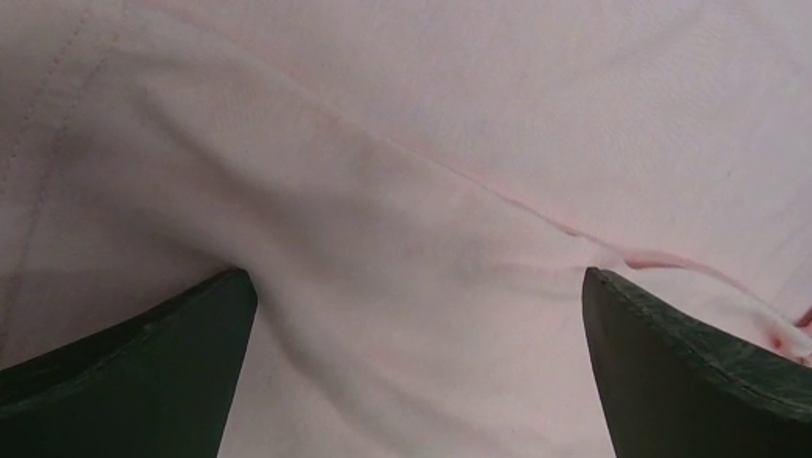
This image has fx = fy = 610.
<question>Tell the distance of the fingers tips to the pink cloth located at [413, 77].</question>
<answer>Around 5.9 cm</answer>
